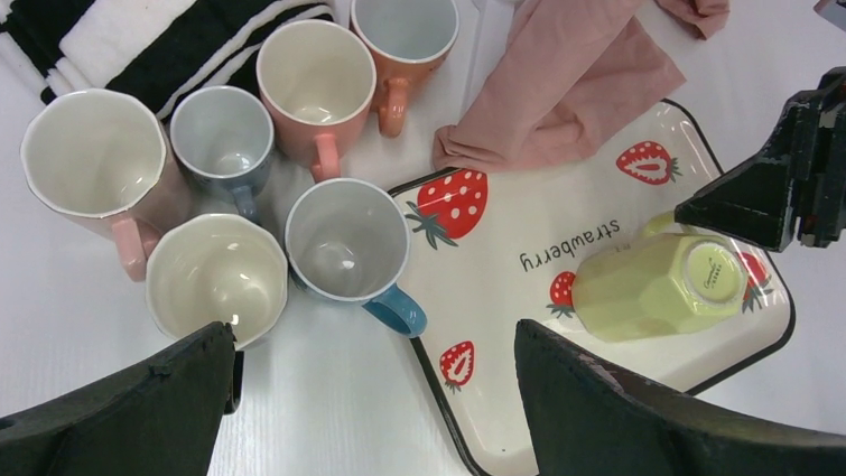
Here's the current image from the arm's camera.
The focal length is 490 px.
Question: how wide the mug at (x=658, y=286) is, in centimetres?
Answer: About 7.7 cm.

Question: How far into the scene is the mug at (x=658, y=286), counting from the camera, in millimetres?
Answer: About 335 mm.

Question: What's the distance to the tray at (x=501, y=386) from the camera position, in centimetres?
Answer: About 40.6 cm.

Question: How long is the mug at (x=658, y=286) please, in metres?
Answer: About 0.127 m.

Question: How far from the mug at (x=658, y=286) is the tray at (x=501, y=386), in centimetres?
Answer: About 14.5 cm.

